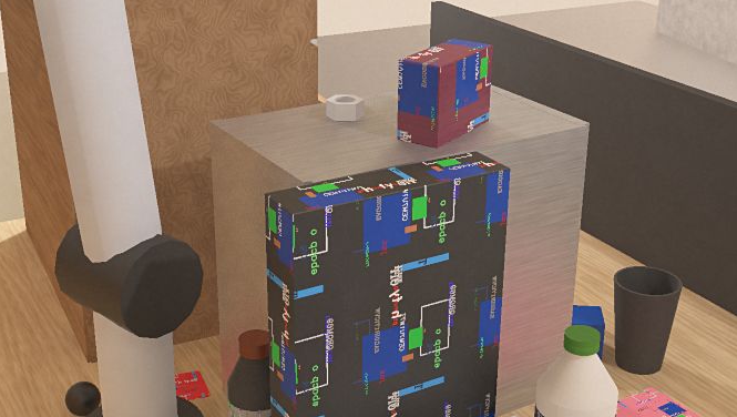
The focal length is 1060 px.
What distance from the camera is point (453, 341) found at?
0.902m

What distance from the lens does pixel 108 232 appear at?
2.939 feet

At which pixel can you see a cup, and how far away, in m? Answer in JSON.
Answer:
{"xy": [644, 316], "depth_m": 1.129}

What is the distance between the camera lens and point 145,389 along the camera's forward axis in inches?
37.93

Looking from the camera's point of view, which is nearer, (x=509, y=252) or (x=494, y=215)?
(x=494, y=215)

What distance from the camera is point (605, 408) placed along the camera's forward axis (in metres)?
0.886

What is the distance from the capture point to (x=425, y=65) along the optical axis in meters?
0.929

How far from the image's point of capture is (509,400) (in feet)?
3.576

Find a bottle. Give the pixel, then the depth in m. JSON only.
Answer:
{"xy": [577, 396], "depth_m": 0.883}

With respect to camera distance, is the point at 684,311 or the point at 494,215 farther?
the point at 684,311

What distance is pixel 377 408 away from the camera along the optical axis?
2.895 feet

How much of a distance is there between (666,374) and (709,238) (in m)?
0.223

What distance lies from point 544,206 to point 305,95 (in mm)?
314

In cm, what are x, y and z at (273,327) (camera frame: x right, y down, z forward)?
(-7.6, 9.5, 84.8)

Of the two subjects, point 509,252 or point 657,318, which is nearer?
point 509,252

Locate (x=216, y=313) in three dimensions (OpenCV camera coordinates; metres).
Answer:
(-0.175, 0.121, 1.229)

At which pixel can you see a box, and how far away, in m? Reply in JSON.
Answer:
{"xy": [443, 92], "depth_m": 0.937}

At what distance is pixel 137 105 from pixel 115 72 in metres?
0.041

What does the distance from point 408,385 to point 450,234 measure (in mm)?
135

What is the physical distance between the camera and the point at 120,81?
849 mm

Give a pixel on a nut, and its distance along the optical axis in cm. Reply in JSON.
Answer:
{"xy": [345, 108], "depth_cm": 101.6}
